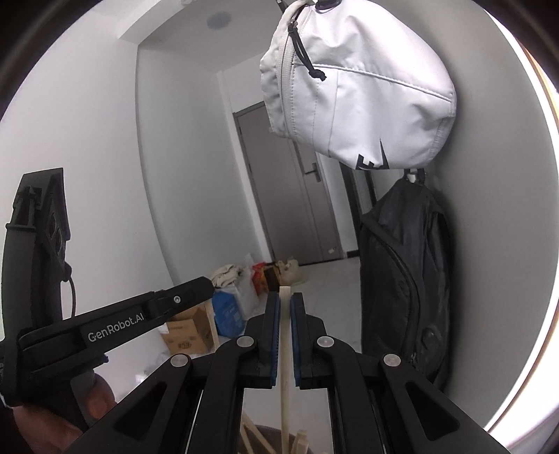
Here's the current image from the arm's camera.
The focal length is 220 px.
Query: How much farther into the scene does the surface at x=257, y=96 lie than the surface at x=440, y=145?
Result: Approximately 6 feet
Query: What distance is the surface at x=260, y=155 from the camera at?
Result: Approximately 8 feet
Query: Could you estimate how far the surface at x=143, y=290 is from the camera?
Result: Approximately 3 feet
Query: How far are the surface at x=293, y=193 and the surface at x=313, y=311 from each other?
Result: Approximately 4 feet
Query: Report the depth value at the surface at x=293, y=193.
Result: Approximately 8 feet
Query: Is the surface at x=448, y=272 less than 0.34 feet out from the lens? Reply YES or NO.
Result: NO
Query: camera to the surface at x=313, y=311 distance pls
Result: Approximately 5 feet
